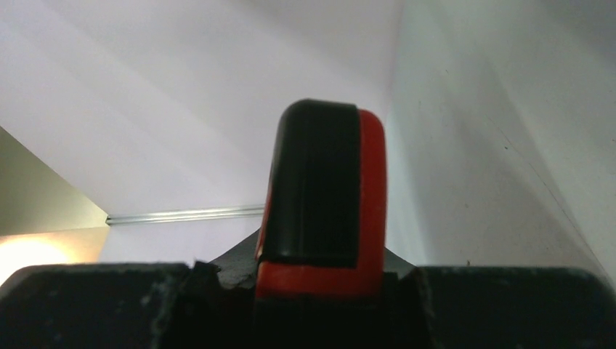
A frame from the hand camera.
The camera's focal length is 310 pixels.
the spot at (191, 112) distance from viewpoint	731 mm
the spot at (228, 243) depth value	1021 mm
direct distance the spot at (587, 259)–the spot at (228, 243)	953 mm
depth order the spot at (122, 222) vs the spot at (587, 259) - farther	The spot at (122, 222)
